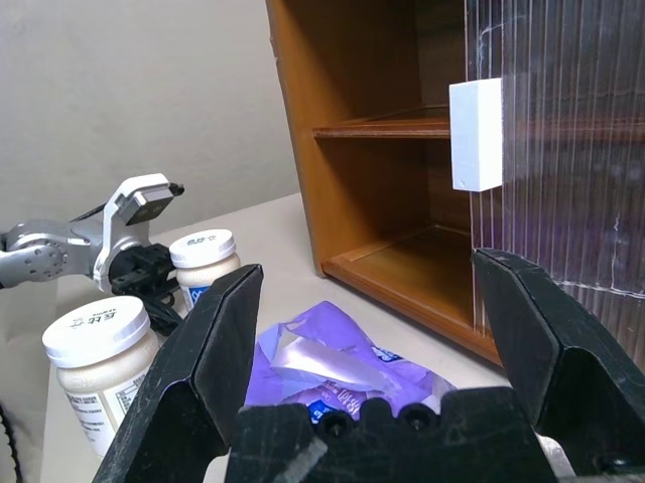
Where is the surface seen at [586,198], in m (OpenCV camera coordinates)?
(0.136, -0.021, 0.200)

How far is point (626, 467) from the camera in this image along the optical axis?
5.9cm

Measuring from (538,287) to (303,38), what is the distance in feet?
1.167

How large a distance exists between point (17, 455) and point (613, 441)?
1330mm

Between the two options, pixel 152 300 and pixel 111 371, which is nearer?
pixel 111 371

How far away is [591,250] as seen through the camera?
0.203 metres

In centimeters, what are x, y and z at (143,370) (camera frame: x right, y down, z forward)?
(-10.0, 7.5, 22.5)

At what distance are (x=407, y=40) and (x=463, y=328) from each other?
12.65 inches

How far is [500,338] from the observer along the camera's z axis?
0.303ft

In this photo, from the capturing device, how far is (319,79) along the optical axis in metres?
0.388

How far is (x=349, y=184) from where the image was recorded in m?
0.429

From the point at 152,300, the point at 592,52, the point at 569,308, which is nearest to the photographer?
the point at 569,308

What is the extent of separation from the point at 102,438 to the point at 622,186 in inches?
12.00

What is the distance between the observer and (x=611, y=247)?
0.196 meters

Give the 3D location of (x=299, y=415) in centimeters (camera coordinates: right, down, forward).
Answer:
(-0.3, 2.7, 6.1)

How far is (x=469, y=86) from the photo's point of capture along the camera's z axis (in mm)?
201

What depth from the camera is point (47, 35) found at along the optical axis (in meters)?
0.860

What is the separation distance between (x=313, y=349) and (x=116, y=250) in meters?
0.253

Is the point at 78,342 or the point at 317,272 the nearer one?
the point at 78,342

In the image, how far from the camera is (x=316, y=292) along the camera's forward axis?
1.333 ft

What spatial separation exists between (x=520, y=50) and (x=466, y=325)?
0.582 ft

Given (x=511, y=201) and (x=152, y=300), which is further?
(x=152, y=300)

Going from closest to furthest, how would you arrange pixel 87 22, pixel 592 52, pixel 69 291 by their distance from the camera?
1. pixel 592 52
2. pixel 69 291
3. pixel 87 22
